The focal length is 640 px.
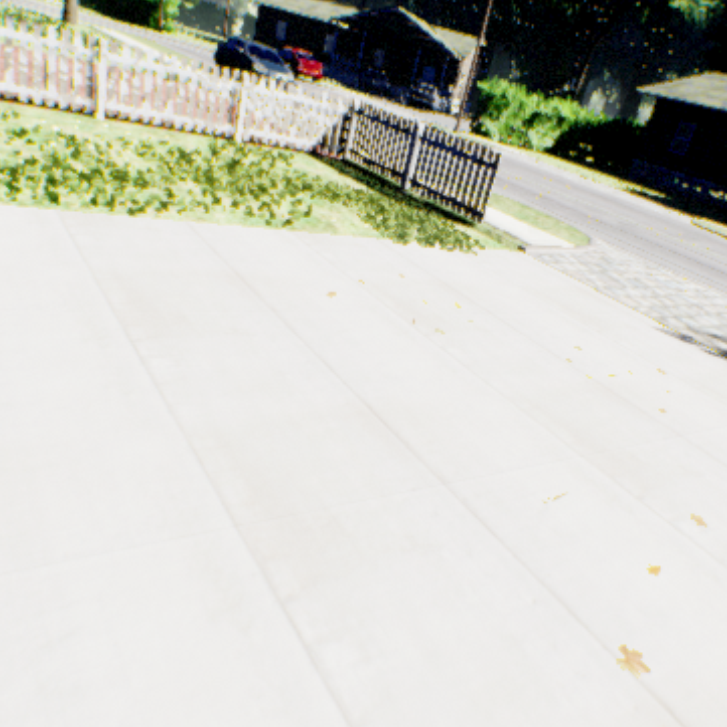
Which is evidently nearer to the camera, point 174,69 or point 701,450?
point 701,450

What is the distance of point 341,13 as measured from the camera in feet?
205

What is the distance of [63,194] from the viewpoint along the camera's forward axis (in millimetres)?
7360

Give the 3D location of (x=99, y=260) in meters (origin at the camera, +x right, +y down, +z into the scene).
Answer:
(-2.22, -0.87, 5.80)

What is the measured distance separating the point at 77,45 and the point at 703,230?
58.8ft

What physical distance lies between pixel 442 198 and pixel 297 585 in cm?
1005

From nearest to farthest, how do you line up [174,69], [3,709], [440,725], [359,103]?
[3,709], [440,725], [174,69], [359,103]

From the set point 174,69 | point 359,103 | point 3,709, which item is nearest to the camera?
point 3,709

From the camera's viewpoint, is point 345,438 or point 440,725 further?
point 345,438

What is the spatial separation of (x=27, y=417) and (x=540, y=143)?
36.4 metres

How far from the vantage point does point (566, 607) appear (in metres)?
2.98

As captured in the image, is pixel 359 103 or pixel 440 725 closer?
pixel 440 725

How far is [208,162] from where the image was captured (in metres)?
10.7

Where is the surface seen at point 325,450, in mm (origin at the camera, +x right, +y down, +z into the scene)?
(-207, 512, 3815)

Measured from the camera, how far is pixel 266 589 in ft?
9.04

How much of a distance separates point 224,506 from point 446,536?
1.12m

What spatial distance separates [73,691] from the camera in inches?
86.7

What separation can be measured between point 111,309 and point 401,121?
946 cm

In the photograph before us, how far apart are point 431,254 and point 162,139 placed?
19.1 ft

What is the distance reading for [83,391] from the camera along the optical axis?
3870mm

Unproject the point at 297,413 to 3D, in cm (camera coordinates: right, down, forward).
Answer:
(-40, 32, 413)

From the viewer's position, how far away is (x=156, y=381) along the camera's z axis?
414cm

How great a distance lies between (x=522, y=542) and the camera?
337cm
